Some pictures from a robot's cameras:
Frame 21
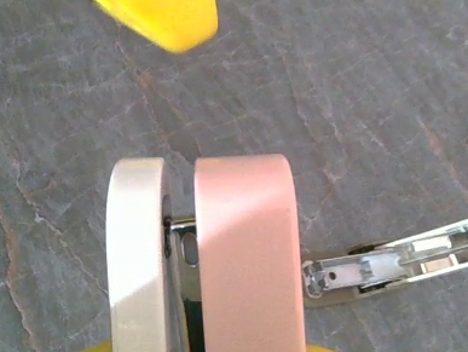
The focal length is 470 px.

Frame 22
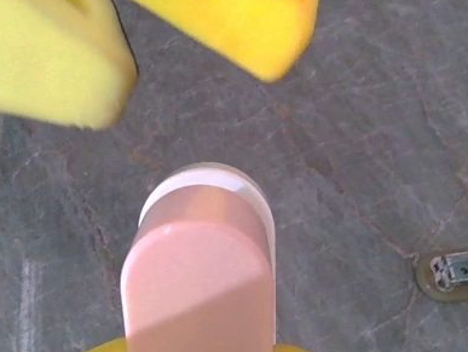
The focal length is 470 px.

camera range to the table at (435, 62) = 13.7 inches
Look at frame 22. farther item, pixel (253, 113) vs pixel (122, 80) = pixel (253, 113)
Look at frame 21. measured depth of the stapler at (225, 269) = 2.8 inches
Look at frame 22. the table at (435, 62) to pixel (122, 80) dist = 13.0 inches
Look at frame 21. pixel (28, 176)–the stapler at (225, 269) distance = 6.7 inches
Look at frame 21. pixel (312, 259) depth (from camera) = 10.1 inches
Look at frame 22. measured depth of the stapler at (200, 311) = 2.6 inches
